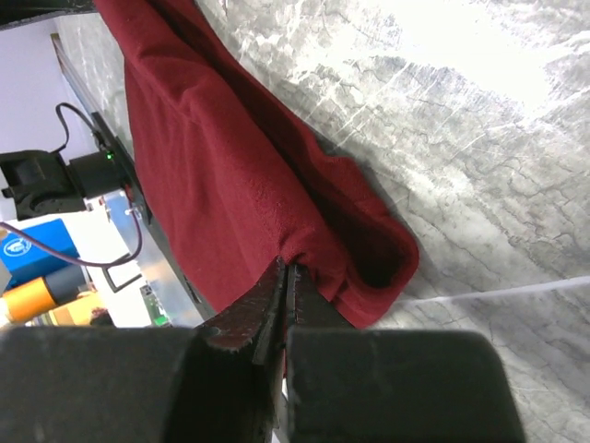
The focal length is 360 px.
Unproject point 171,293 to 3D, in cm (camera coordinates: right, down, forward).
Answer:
(-23.5, 13.2, 64.9)

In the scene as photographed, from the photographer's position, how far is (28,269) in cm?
236.8

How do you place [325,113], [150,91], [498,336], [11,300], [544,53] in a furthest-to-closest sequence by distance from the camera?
[11,300], [150,91], [325,113], [498,336], [544,53]

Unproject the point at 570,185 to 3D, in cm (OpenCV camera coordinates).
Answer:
(6.9, -0.9, 9.2)

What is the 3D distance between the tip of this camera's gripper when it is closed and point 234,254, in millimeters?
111

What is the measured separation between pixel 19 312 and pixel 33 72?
2277mm

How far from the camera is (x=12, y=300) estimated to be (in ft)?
7.502

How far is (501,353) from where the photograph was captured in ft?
0.426

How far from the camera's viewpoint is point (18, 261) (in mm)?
2318

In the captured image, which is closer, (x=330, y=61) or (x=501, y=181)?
(x=501, y=181)

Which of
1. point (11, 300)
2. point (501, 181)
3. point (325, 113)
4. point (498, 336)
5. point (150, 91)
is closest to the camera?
point (501, 181)

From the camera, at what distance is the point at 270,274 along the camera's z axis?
120 millimetres

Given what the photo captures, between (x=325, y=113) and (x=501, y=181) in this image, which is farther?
(x=325, y=113)

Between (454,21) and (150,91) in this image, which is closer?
(454,21)

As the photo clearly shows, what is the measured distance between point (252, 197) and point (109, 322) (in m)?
2.530

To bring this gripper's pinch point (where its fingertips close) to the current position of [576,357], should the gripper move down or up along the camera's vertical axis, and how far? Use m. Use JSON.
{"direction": "down", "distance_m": 0.023}

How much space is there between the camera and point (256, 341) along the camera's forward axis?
0.130ft

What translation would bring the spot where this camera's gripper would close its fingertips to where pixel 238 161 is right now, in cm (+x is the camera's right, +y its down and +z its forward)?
(-2.3, -4.4, 0.9)

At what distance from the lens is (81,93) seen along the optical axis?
0.610 metres

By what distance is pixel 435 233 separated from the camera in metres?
0.132

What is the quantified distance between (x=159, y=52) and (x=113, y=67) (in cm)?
25.7

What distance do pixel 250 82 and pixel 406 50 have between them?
0.306 ft

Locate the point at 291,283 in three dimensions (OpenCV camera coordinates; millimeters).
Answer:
(-3, 20, 111)

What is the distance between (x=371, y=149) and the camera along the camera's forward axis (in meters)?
0.141

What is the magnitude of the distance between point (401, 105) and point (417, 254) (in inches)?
2.18

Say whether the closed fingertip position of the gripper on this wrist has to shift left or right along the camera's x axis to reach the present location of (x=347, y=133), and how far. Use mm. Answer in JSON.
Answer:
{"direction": "right", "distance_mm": 24}

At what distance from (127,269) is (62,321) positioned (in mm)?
618
